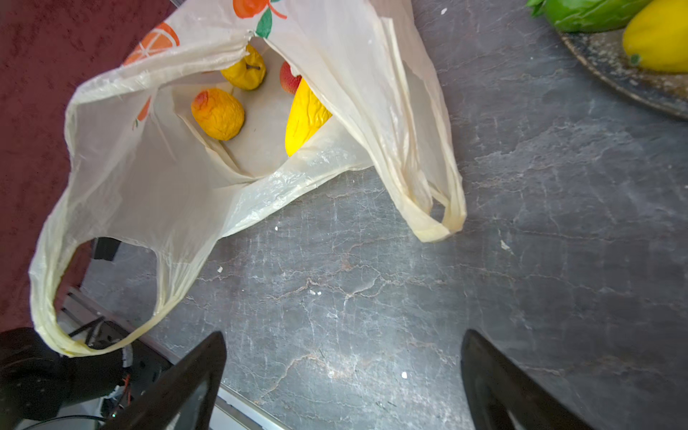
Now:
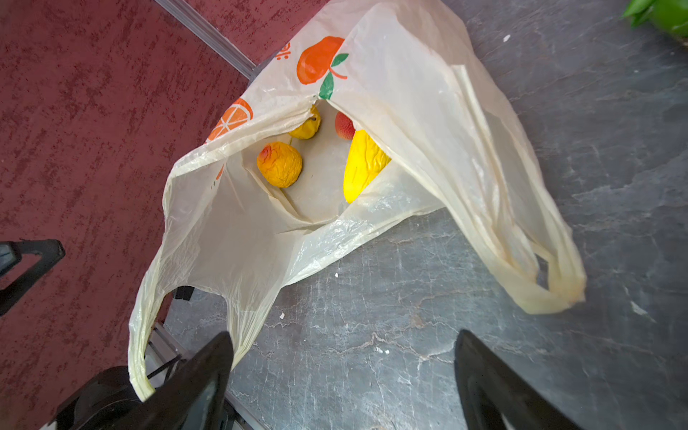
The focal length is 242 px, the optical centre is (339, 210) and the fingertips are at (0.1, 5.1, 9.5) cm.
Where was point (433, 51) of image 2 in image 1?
[367, 1]
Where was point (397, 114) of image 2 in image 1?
[331, 61]
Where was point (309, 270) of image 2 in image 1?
[247, 221]
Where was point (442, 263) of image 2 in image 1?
[371, 215]
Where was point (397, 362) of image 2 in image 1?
[327, 301]
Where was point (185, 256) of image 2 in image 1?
[103, 204]
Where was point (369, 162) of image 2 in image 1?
[311, 117]
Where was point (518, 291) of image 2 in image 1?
[416, 222]
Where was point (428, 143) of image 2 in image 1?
[356, 91]
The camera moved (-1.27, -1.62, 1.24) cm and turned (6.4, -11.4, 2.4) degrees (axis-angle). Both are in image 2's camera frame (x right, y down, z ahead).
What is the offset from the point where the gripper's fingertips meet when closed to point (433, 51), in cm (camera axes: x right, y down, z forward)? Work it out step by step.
Same point in image 1: (367, 1)
Lens distortion: small
With the camera's turn undone = (367, 1) rotated by (-6.4, 11.4, -2.4) degrees = (405, 36)
Parallax in x = 405 - 433 = -28 px
Pixels from centre = 405 - 339 = 66 px
Depth = (focal length · move right - pixels from centre · move ahead) / parallax = (242 · (-1.27) - 66 · 1.24) / (-28) = (-307.34 - 81.84) / (-28) = -389.18 / (-28) = 13.9 cm
Right of the camera ≈ 5.4 cm
Down from the camera ≈ -8.5 cm
From the fingertips = (right, down, depth) - fingertips = (5.4, -8.5, 13.9) - (0.1, 5.1, 9.5) = (5.3, -13.6, 4.4) cm
Between the fingers? no
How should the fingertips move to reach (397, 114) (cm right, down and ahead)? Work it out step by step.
Same point in image 1: (331, 61)
Lens distortion: small
With the camera's turn undone = (331, 61) rotated by (-6.4, 11.4, -2.4) degrees = (373, 94)
Parallax in x = 373 - 397 = -24 px
Pixels from centre = 373 - 339 = 34 px
Depth = (focal length · move right - pixels from centre · move ahead) / parallax = (242 · (-1.27) - 34 · 1.24) / (-24) = (-307.34 - 42.16) / (-24) = -349.5 / (-24) = 14.6 cm
Right of the camera ≈ 3.5 cm
Down from the camera ≈ -5.3 cm
From the fingertips = (right, down, depth) - fingertips = (3.5, -5.3, 14.6) - (0.1, 5.1, 9.5) = (3.4, -10.4, 5.1) cm
Between the fingers? no
